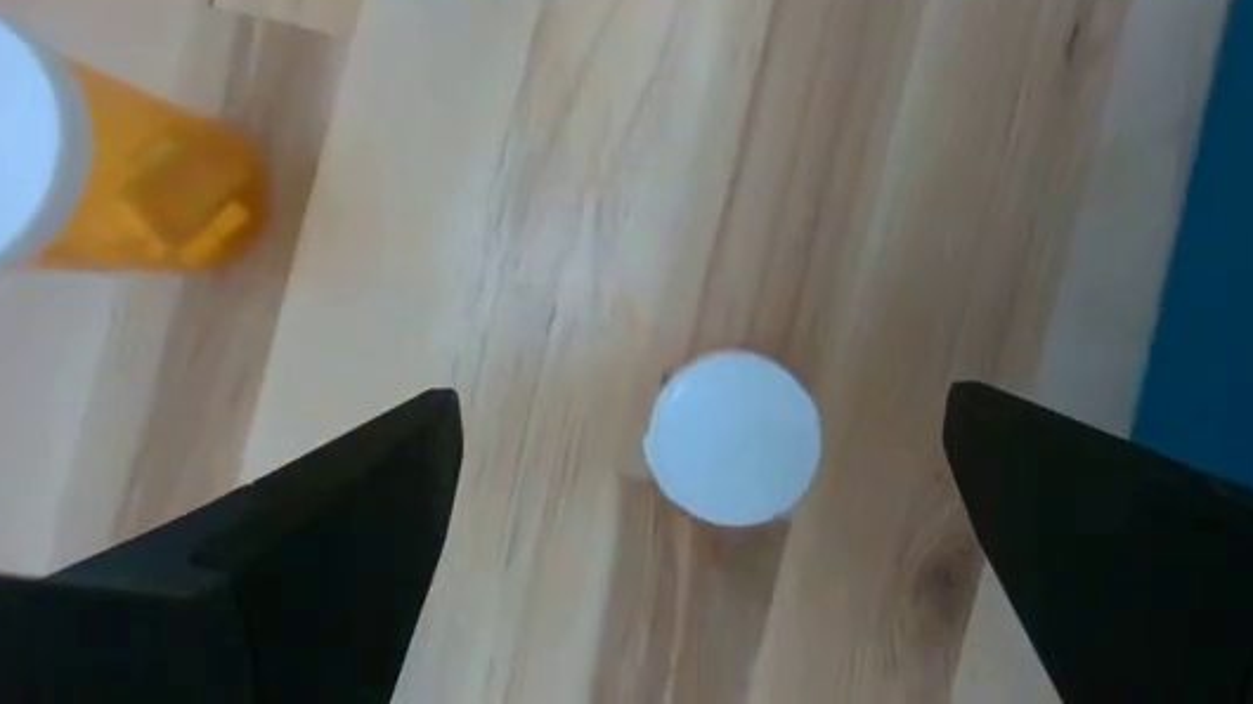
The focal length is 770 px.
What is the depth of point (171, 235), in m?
0.157
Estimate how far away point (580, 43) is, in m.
0.178
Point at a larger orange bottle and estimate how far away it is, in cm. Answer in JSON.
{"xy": [8, 152], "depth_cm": 11.8}
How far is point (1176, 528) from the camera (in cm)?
6.6
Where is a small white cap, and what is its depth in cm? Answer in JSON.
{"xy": [734, 440], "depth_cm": 11.0}
